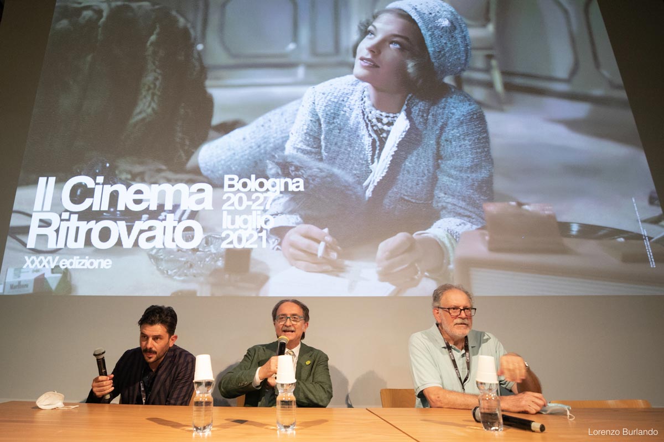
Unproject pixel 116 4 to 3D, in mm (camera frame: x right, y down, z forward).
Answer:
(-1635, -1647, 3994)

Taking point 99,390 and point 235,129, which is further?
point 235,129

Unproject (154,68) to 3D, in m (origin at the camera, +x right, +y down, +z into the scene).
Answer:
(-1.30, -1.12, 3.84)

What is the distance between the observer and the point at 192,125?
3.72m

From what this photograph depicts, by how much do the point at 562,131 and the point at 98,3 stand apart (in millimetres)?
3556

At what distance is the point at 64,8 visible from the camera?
3.99 m

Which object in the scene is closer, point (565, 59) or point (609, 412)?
point (609, 412)

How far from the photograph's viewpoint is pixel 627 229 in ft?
11.4

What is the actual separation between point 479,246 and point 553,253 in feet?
1.56

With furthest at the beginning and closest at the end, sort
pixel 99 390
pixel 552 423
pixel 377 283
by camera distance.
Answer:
pixel 377 283 > pixel 99 390 > pixel 552 423

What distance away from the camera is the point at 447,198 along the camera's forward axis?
3521mm

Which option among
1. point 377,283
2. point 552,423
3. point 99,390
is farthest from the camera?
point 377,283

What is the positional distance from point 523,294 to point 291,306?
157 centimetres

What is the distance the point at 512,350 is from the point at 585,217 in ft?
3.32

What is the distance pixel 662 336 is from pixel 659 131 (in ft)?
4.83

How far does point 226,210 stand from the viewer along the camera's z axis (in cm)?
351

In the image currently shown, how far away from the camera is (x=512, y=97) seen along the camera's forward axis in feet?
12.4

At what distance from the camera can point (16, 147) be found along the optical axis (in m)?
3.72

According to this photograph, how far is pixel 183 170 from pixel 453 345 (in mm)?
2123

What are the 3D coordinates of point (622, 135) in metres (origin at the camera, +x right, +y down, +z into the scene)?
(2.06, -0.60, 3.72)

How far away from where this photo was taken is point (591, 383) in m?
3.34

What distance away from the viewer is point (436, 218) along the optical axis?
349cm
